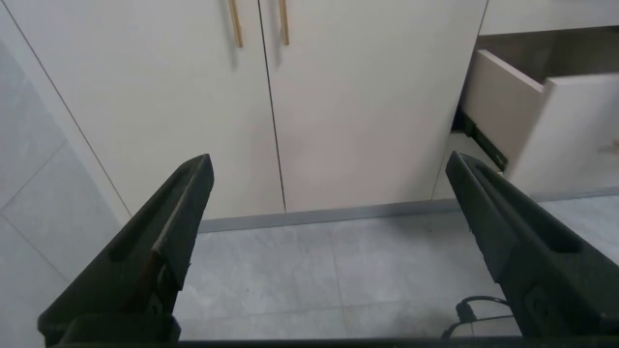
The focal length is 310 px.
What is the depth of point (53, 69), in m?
0.56
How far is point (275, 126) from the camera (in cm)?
69.3
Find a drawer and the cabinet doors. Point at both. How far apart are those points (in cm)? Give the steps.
Drawer: pixel (571, 117), depth ~ 49.8 cm
Cabinet doors: pixel (368, 98), depth ~ 66.9 cm
Offset in the image plane ~ 30.4 cm
Depth offset = 66.9 - 49.8 = 17.1 cm
Distance = sqrt(offset in the image plane**2 + depth offset**2) = sqrt(30.4**2 + 17.1**2) = 34.9 cm
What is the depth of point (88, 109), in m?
0.62
